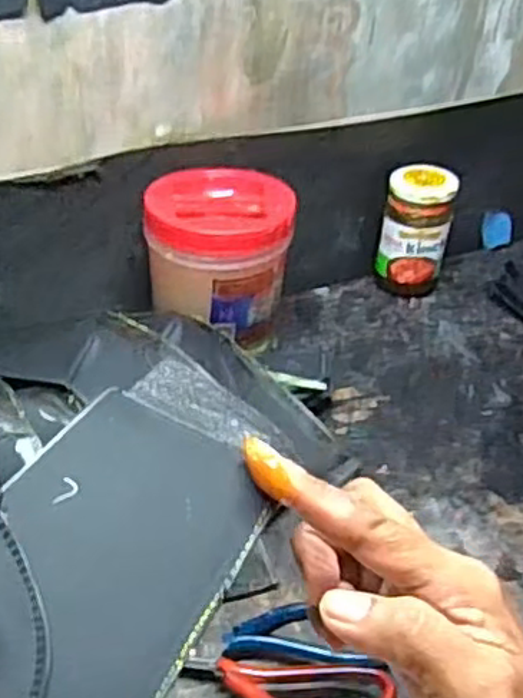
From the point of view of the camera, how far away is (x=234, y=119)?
0.77 meters

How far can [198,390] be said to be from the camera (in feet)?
1.01

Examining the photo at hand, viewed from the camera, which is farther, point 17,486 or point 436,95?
point 436,95

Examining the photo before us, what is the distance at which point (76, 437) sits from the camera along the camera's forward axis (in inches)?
10.90

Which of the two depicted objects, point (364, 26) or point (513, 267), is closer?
point (364, 26)

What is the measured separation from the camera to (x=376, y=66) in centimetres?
80.6

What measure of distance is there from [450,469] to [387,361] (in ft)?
0.45

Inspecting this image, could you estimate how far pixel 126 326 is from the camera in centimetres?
64.2

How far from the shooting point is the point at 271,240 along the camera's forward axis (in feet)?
2.27

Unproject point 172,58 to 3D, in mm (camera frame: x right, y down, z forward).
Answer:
(-74, -232, 718)

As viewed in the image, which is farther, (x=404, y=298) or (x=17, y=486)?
(x=404, y=298)

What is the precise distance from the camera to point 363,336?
0.82 metres

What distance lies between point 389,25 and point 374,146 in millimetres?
108

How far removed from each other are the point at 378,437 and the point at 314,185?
0.27m

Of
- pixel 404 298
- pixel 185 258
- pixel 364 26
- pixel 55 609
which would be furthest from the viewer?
pixel 404 298

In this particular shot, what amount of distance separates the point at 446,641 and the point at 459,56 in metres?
0.69

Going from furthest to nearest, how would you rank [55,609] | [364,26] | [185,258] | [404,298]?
[404,298] > [364,26] > [185,258] > [55,609]

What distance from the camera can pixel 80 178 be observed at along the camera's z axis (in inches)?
28.69

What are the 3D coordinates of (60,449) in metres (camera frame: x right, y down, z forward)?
(-0.066, 0.033, 0.273)

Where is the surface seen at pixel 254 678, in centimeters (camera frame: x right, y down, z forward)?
(-0.4, 19.7, 49.4)

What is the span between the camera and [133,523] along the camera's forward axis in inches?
10.72

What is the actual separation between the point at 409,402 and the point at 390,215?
187mm

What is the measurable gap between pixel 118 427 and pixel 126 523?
1.31 inches
